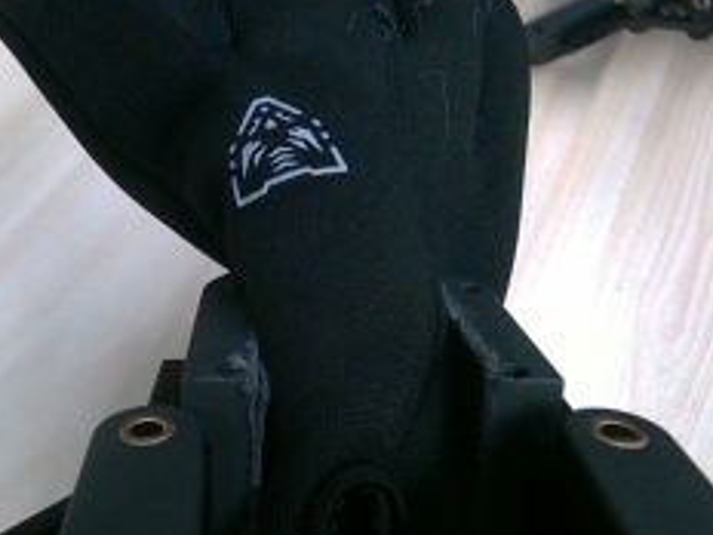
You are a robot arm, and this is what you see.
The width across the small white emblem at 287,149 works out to 1.5 cm.
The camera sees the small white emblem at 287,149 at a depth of 9.5 cm.
